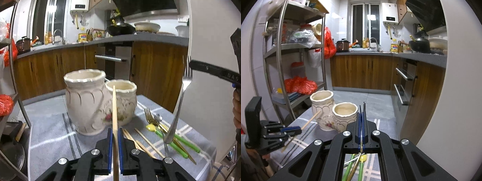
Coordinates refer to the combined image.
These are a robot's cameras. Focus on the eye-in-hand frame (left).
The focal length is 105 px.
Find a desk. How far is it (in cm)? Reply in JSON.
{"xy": [50, 134], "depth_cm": 22.1}
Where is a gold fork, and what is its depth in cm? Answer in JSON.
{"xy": [149, 115], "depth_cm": 31.0}
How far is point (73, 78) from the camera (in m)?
0.21
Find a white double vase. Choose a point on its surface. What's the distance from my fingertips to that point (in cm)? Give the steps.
Where the fingertips would meet: pixel (114, 133), depth ≈ 13.1 cm
White double vase: pixel (98, 103), depth ≈ 19.5 cm
Forward = object depth - fingertip depth = 19.5 - 13.1 = 6.4 cm
Right of the fingertips ≈ -2.9 cm
Down from the fingertips ≈ -4.0 cm
Total distance = √(forward² + right² + down²) = √(6.4² + (-2.9)² + (-4.0)²) = 8.1 cm
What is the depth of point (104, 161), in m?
0.07
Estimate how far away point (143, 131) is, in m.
0.26
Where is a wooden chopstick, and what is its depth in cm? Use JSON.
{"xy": [114, 114], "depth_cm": 14.9}
